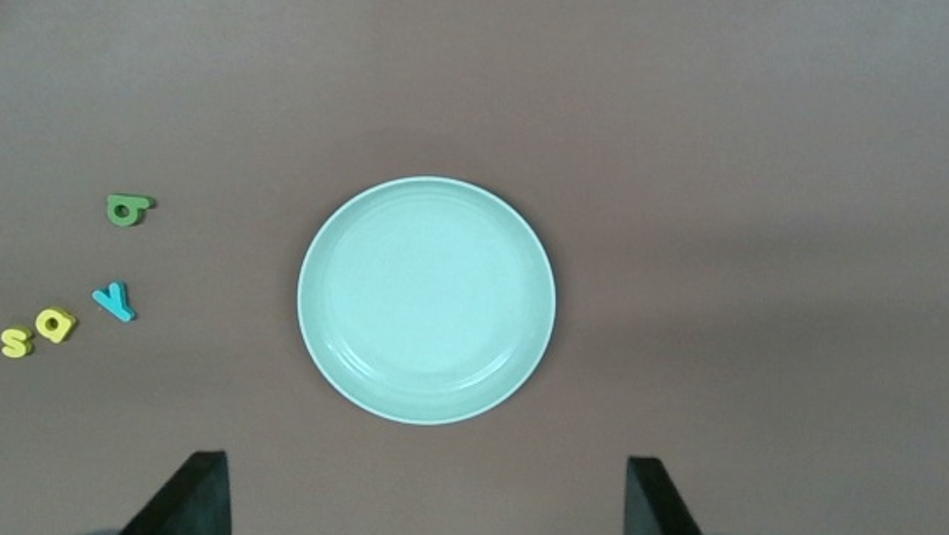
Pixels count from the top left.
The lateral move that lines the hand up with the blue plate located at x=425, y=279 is 0.027 meters left.
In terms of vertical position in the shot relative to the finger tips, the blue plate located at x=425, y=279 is further up.
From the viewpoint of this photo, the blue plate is 0.536 meters away.
